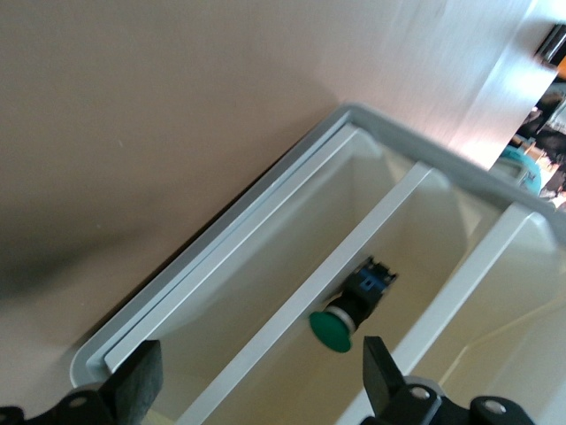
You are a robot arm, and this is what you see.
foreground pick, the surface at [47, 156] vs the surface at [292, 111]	the surface at [47, 156]
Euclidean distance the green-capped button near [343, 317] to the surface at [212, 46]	20 centimeters
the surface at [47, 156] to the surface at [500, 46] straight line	59 centimeters
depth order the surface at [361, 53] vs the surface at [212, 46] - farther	the surface at [361, 53]
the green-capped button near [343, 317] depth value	25 centimeters
